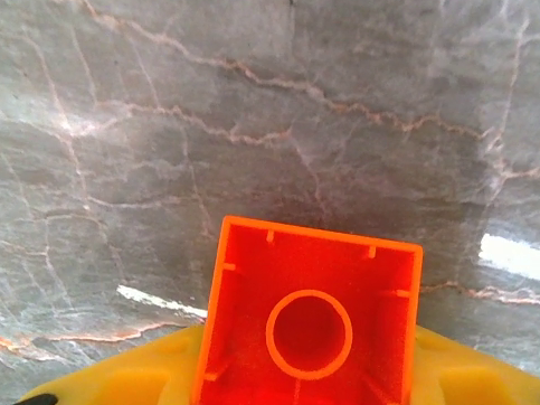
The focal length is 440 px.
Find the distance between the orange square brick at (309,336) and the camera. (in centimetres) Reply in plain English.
The distance from the camera to the orange square brick at (309,336) is 7.7 centimetres.
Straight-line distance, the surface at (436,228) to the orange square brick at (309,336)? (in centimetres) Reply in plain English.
Taking depth into account, the surface at (436,228) and the orange square brick at (309,336) are 3.0 centimetres apart.
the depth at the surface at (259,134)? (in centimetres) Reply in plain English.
The distance from the camera to the surface at (259,134) is 7.4 centimetres.
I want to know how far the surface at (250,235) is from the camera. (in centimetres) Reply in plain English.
Relative to the camera, the surface at (250,235) sits at a depth of 7.1 centimetres.
